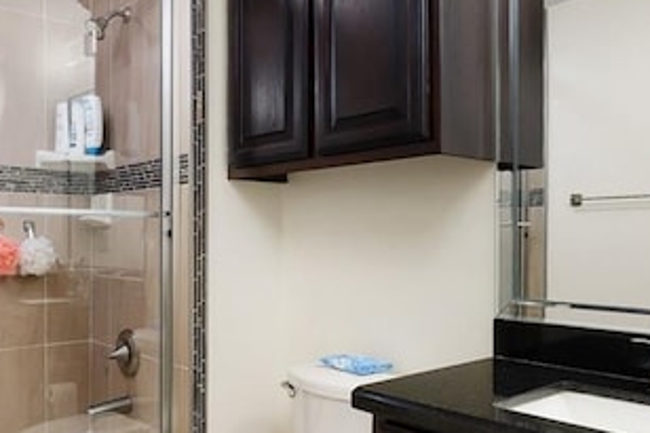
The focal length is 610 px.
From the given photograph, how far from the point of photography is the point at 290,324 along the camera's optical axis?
2226 mm

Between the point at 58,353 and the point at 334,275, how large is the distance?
1109 mm

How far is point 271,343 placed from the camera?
7.17ft

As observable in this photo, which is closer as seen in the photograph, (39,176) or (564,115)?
(564,115)

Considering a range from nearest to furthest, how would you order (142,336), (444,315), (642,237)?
1. (642,237)
2. (444,315)
3. (142,336)

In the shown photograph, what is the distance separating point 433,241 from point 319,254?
47 centimetres

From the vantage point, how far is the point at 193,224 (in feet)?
6.58

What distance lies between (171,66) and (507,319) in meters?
1.37

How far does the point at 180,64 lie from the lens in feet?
6.82

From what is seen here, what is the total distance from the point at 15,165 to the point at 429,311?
1.53 meters

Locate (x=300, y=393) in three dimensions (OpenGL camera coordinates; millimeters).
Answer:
(-75, -522, -1759)

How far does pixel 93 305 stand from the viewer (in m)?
2.25

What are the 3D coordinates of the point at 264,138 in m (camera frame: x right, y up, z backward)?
(-0.19, 0.24, -1.92)

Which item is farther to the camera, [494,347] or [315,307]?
[315,307]

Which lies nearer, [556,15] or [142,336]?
[556,15]

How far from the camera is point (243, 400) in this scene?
6.88ft

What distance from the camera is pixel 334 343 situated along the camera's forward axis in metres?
2.06

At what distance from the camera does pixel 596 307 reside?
4.84 ft

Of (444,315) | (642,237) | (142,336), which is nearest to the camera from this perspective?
(642,237)

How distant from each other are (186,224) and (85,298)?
59 cm

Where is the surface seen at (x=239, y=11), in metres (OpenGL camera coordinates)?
(-0.29, 0.66, -2.02)

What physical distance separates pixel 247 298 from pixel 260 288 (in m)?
0.07

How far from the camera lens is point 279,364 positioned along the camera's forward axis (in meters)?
2.22
